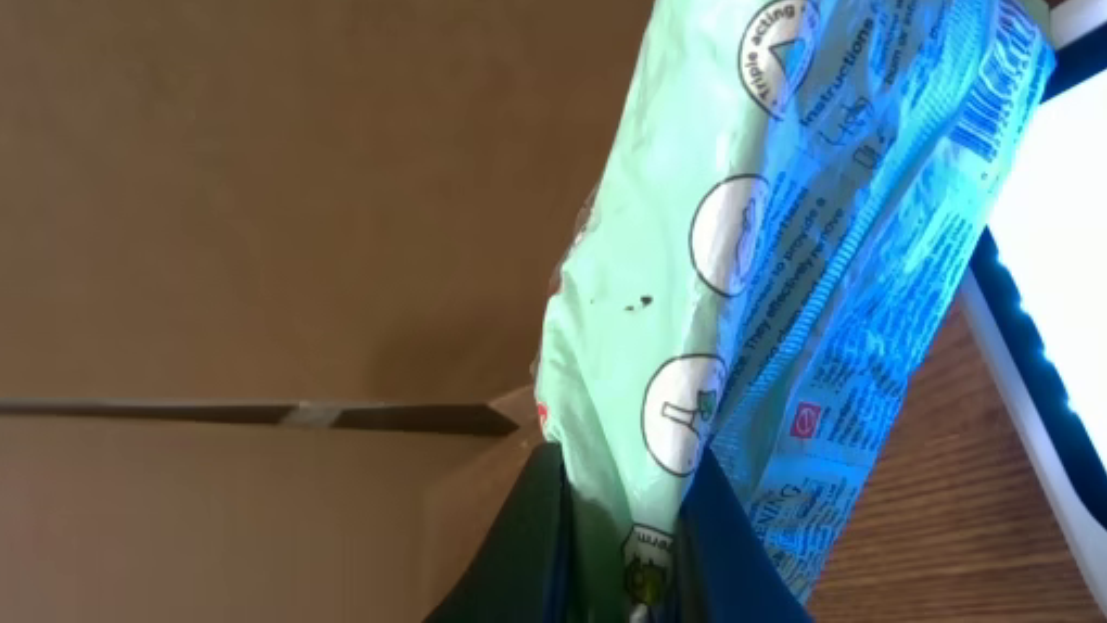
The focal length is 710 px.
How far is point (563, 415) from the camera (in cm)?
8.5
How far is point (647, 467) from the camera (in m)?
0.075
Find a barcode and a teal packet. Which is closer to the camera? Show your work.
Barcode: pixel (986, 111), depth ≈ 11.9 cm
Teal packet: pixel (739, 144), depth ≈ 7.7 cm
Depths: 7.7 < 11.9
Answer: teal packet
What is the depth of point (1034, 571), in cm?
19.8
